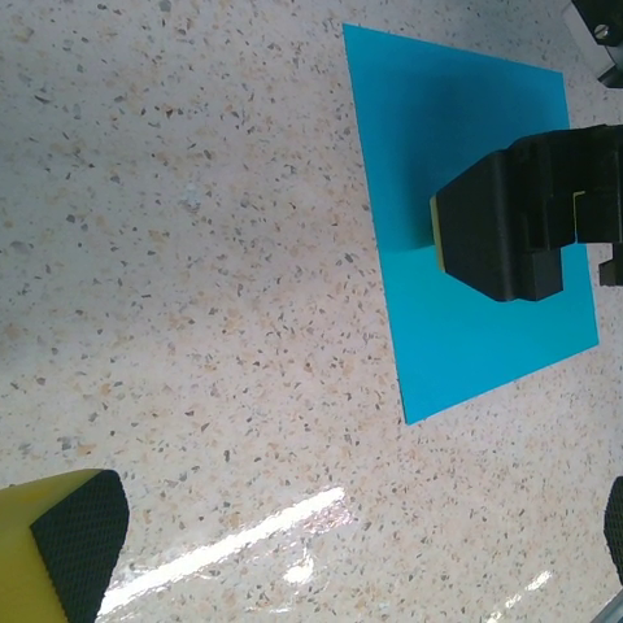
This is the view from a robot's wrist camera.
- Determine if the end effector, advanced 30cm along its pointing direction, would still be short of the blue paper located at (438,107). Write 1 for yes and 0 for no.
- 0
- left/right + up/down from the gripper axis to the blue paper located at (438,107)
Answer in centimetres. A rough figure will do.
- 4cm right and 5cm up.
